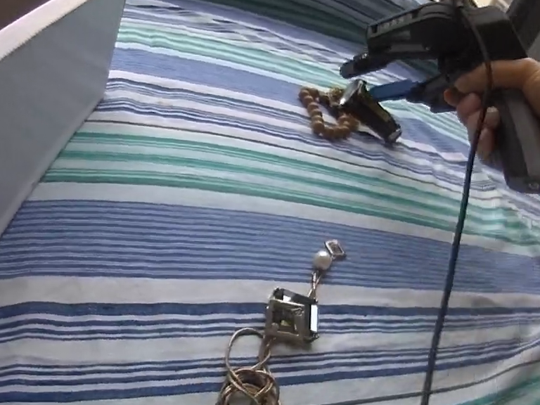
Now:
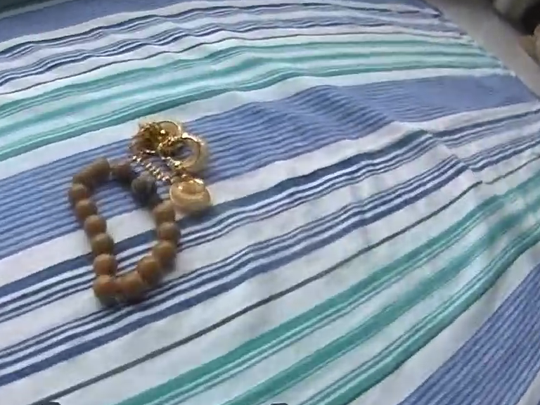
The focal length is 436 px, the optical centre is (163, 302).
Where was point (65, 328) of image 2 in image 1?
[301, 137]
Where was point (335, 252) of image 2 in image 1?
[418, 179]
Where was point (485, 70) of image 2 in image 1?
hidden
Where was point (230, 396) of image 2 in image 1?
[370, 191]
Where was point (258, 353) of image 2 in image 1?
[383, 186]
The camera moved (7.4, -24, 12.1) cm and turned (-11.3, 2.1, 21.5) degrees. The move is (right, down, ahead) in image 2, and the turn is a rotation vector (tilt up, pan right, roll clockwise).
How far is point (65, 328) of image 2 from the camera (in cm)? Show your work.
Same point in image 1: (301, 137)
Lens distortion: too large to triangulate
Depth by eye ≈ 17.8 cm
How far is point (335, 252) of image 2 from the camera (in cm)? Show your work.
Same point in image 1: (418, 179)
Lens distortion: too large to triangulate
Depth by eye ≈ 20.7 cm
